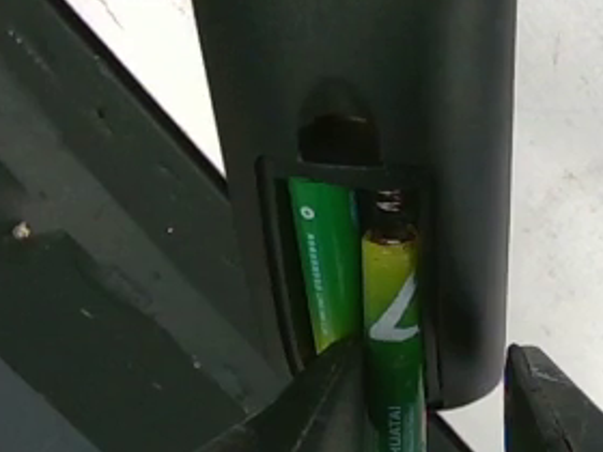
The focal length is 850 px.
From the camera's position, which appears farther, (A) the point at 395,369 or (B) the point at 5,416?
(B) the point at 5,416

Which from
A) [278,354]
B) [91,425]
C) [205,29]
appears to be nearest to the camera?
[205,29]

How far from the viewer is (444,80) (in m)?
0.12

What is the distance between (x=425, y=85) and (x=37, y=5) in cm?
25.3

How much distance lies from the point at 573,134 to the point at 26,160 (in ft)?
0.70

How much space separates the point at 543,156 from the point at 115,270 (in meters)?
0.18

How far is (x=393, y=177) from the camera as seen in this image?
0.407 ft

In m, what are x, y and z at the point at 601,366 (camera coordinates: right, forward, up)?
(0.125, 0.338, -0.059)

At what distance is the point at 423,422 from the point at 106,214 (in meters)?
0.23

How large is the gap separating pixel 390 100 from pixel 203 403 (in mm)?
288

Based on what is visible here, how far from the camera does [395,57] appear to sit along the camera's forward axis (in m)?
0.12

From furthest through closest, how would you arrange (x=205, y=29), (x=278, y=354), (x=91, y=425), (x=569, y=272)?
1. (x=91, y=425)
2. (x=569, y=272)
3. (x=278, y=354)
4. (x=205, y=29)

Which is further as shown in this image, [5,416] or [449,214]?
[5,416]

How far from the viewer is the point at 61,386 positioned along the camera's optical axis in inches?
15.64

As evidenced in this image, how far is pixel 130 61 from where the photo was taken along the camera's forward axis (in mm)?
334

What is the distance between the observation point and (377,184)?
0.411ft

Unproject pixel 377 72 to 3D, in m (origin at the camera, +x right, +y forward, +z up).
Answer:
(0.011, 0.117, 0.021)

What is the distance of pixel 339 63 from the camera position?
11.8 centimetres

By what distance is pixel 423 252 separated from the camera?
0.435 feet

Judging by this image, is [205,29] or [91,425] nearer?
[205,29]

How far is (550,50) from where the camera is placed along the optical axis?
29.7 cm

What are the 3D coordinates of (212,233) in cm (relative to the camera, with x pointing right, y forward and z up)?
(-3.4, 35.4, -0.3)
